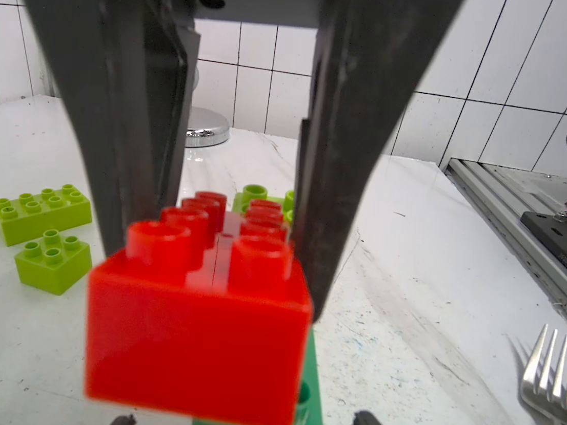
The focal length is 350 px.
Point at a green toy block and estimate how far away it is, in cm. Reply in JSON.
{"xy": [53, 260], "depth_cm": 20.7}
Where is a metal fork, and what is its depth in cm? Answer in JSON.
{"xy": [542, 392], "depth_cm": 18.7}
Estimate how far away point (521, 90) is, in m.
0.519
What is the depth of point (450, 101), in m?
0.544
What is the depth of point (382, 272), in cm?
27.1
